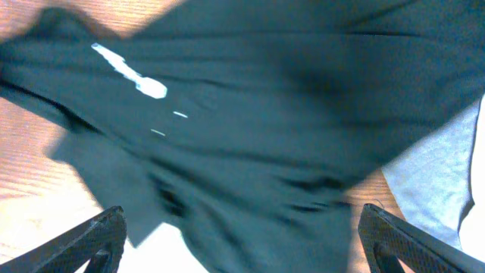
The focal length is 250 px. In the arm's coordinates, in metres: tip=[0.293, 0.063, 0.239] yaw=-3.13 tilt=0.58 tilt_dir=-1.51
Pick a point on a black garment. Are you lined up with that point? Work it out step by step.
Black garment: pixel (312, 83)
Spot straight below the gripper: (246, 186)
Offset right in the image ≈ 0.094 m
Offset up in the image ≈ 0.146 m
Image right, in the arm's axes = (cos(yaw), sin(yaw)) = (cos(-3.13), sin(-3.13)) = (-1.000, -0.012)
Image up, in the arm's axes = (-sin(yaw), cos(yaw)) = (0.012, -1.000)
Move = offset right · image right + offset up · image up = 0.094 · (-1.000, -0.012) + 0.146 · (0.012, -1.000) = (-0.092, -0.147) m
Goal = tip + move = (0.293, 0.063) + (-0.092, -0.147) = (0.201, -0.084) m
Length of the move = √((-0.092)² + (-0.147)²) = 0.173 m
Lined up (within 0.02 m)? 0.173 ≥ 0.02, so no
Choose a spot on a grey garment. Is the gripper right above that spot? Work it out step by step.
Grey garment: pixel (427, 174)
Spot straight below the gripper: (246, 186)
Offset right in the image ≈ 0.237 m
Offset up in the image ≈ 0.018 m
Image right, in the arm's axes = (cos(yaw), sin(yaw)) = (cos(-3.13), sin(-3.13)) = (-1.000, -0.012)
Image up, in the arm's axes = (-sin(yaw), cos(yaw)) = (0.012, -1.000)
Move = offset right · image right + offset up · image up = 0.237 · (-1.000, -0.012) + 0.018 · (0.012, -1.000) = (-0.237, -0.021) m
Goal = tip + move = (0.293, 0.063) + (-0.237, -0.021) = (0.056, 0.042) m
Length of the move = √((-0.237)² + (-0.021)²) = 0.238 m
Lined up (within 0.02 m)? 0.238 ≥ 0.02, so no
